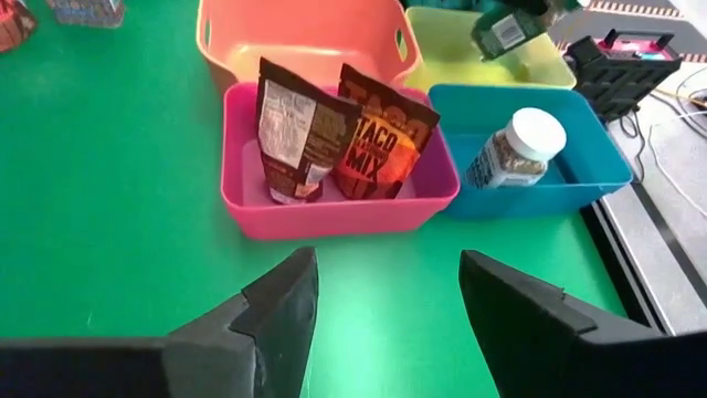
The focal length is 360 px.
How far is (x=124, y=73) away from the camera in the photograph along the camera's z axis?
0.37 m

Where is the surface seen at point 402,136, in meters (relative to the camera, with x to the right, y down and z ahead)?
(0.033, -0.049, 0.273)

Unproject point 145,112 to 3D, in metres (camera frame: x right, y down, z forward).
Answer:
(-0.213, -0.089, 0.353)

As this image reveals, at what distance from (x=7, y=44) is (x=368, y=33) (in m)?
0.37

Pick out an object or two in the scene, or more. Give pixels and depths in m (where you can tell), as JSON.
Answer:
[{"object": "yellow-green tray", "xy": [487, 61]}, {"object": "white-capped jar", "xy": [514, 149], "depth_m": 0.284}]

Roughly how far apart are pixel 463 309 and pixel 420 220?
8.4cm

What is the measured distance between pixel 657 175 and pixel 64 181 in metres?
2.30

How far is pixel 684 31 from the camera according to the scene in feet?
8.84

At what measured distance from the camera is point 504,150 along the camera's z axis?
293 millimetres

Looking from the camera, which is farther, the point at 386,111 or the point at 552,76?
the point at 552,76

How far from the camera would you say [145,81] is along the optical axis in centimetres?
37.4

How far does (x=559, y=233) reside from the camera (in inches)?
14.52

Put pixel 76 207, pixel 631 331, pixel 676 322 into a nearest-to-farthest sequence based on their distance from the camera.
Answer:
pixel 631 331, pixel 76 207, pixel 676 322

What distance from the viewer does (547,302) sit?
2.73 inches

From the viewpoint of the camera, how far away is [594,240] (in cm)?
37.1

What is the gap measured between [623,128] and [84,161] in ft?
7.79

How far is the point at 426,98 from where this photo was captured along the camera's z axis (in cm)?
34.2
